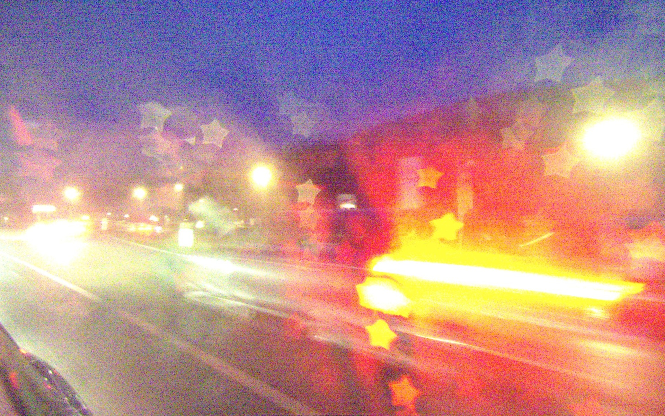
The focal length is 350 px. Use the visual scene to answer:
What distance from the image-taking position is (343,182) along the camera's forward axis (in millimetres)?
44327

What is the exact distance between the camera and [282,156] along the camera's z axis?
1964 inches

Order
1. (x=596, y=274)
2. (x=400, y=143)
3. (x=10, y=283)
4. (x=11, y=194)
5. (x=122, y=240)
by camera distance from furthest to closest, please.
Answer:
(x=11, y=194), (x=400, y=143), (x=122, y=240), (x=10, y=283), (x=596, y=274)

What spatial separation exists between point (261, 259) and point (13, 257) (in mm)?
10157

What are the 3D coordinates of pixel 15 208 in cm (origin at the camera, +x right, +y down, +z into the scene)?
(-6144, 30, 6812)

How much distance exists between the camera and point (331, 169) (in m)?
46.9

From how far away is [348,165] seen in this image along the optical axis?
42.9 metres

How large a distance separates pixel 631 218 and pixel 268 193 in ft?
164

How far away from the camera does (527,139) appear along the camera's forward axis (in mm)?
69223

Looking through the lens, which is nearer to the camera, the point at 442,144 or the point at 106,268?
the point at 106,268

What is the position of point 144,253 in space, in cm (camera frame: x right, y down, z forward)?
(-735, 182, 1387)

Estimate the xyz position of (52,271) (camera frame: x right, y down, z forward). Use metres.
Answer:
(-7.48, 1.72, 9.41)

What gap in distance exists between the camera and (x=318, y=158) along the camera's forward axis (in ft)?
179

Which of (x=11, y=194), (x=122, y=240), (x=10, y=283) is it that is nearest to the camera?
(x=10, y=283)

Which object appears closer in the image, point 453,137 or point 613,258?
point 613,258

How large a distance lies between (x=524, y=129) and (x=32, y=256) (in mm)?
78701

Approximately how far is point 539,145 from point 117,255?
77440 millimetres

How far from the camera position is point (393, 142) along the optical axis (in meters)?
43.5

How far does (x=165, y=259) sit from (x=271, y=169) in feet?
136

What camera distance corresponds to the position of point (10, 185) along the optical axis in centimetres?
6861

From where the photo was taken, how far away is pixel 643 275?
6.64ft

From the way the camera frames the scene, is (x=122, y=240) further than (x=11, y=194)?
No

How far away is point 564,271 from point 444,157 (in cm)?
7249
